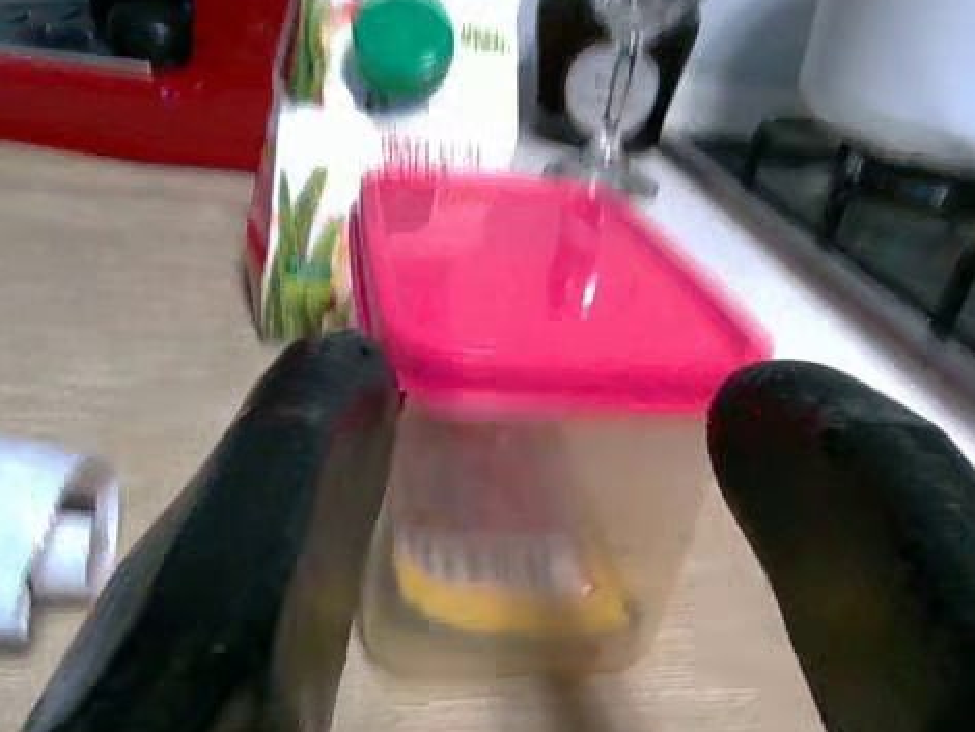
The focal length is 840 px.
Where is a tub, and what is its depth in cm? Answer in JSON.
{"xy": [538, 424], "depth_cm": 12.9}
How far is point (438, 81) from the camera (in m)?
0.233
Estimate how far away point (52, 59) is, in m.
0.366
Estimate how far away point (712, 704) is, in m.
0.150
